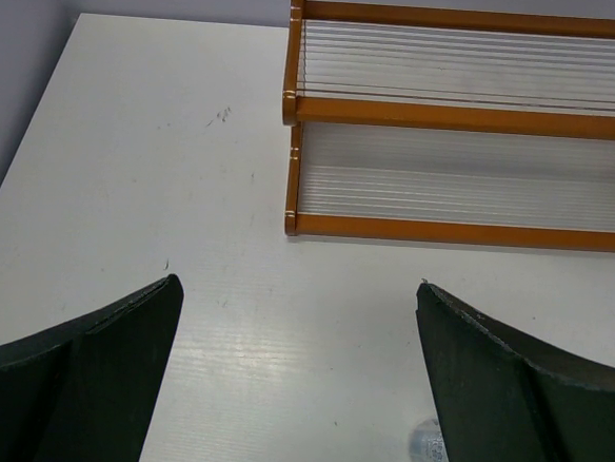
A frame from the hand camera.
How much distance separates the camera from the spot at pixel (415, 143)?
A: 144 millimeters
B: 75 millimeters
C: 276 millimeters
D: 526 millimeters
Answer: D
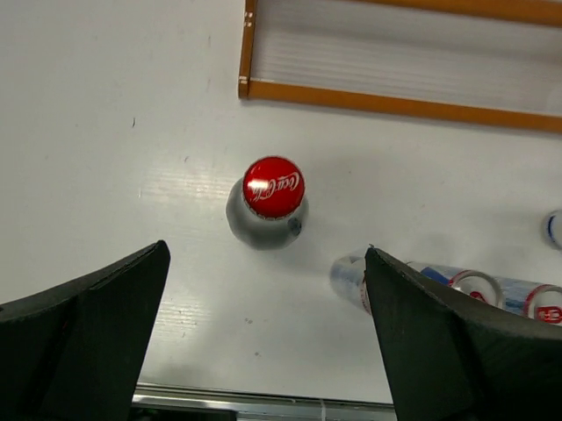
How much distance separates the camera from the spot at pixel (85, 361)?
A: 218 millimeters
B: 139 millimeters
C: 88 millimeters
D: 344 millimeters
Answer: C
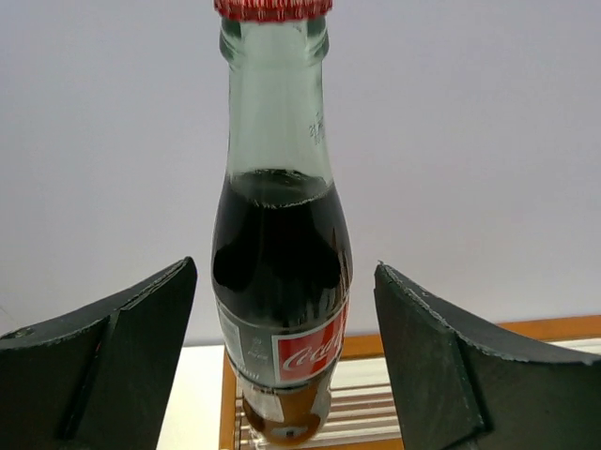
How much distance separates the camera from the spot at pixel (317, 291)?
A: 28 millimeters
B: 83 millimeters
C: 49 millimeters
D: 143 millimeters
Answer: D
